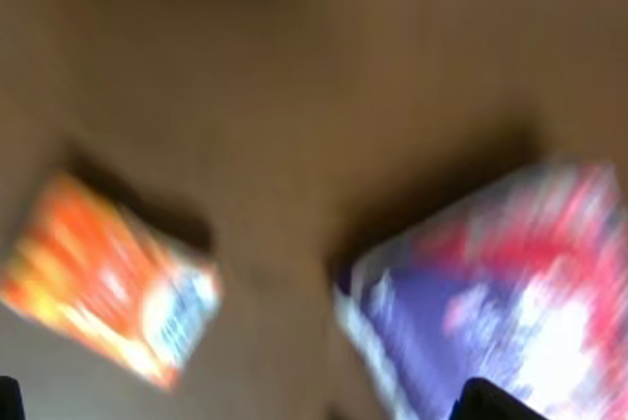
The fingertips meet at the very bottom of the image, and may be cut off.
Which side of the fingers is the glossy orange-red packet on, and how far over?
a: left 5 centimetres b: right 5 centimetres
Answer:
a
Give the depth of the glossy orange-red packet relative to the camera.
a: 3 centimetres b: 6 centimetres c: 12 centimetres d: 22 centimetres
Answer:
d
